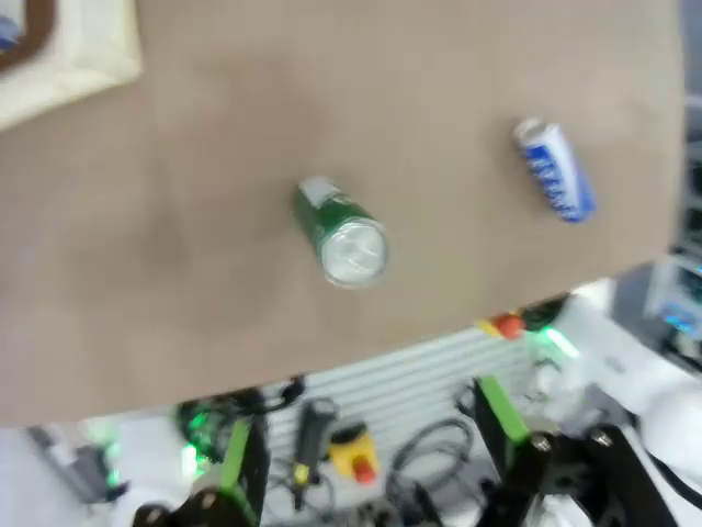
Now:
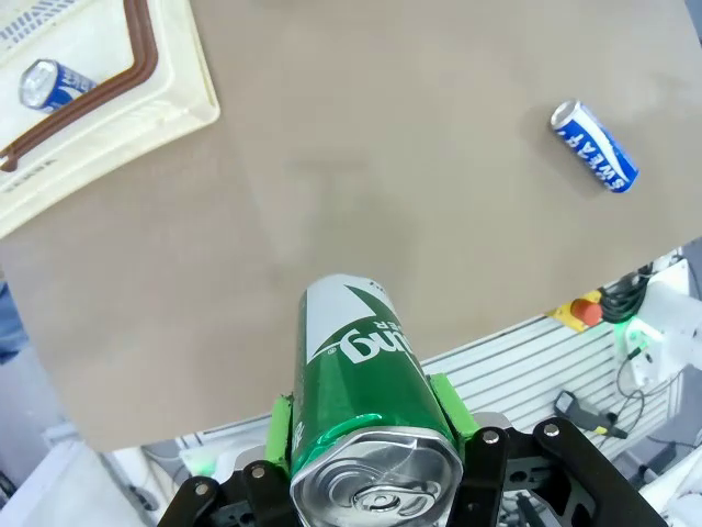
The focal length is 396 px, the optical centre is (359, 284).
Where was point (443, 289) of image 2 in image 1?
[365, 294]
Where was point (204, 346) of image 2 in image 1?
[102, 332]
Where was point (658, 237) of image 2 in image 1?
[593, 264]
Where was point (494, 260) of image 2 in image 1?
[423, 270]
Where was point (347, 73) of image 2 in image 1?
[301, 39]
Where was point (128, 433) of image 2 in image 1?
[26, 411]
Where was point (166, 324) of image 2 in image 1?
[61, 305]
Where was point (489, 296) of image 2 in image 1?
[412, 306]
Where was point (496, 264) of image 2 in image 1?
[425, 274]
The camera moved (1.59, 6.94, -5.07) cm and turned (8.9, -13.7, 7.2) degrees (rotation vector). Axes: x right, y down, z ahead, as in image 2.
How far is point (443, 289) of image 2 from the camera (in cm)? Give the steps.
Match in image 1: (365, 294)
Lens distortion: small
With the camera's turn undone = (365, 294) rotated by (-8.9, 13.7, -7.2) degrees = (468, 351)
Disparity in y = 351 − 289 = 62 px
Pixels from centre = 351 − 284 = 67 px
Depth = (focal length × move down − pixels from centre × move ahead) ÷ disparity = (396 × 6.94 − 67 × (-5.07)) ÷ 62 = (2748.24 − (-339.69)) ÷ 62 = 3087.93 ÷ 62 = 49.8 cm
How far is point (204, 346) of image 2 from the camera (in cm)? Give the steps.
Match in image 1: (102, 332)
Lens distortion: too large to triangulate
Depth ≈ 47.8 cm
